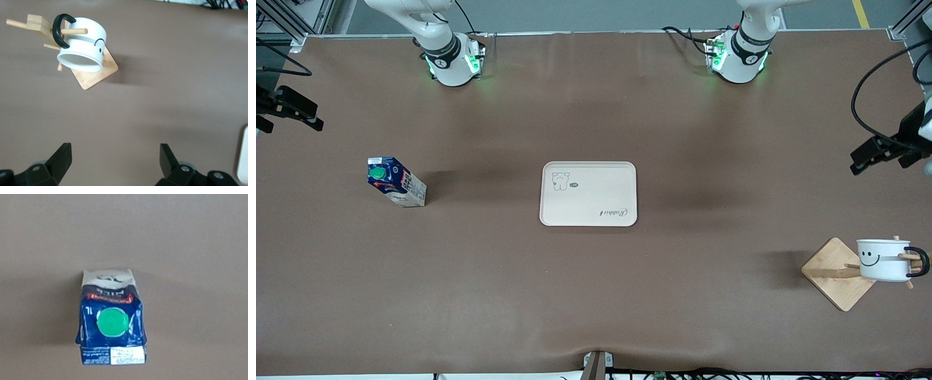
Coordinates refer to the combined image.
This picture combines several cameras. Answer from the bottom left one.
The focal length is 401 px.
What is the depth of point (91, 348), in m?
0.44
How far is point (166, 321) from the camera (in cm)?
64.1
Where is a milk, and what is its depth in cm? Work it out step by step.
Position in the image: (113, 320)
Endpoints: (80, 317), (142, 317)
Size in pixels = 142 - 80 = 62 px
Actual size: about 6.9 cm
Depth = focal length * actual size / size in pixels = 401 * 6.9 / 62 = 44.6 cm
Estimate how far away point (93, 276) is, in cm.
58.2
